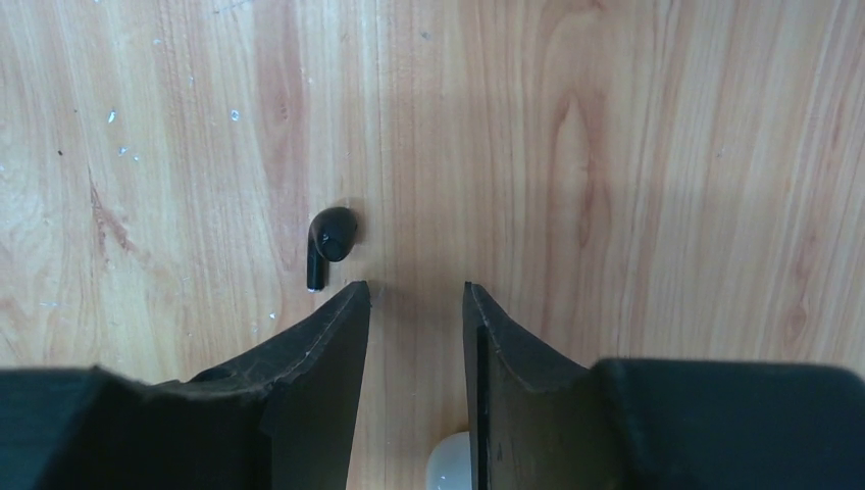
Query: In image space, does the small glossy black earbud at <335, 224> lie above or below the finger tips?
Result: above
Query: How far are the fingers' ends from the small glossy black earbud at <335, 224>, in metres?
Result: 0.036 metres
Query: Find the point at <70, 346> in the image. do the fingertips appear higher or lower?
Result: higher
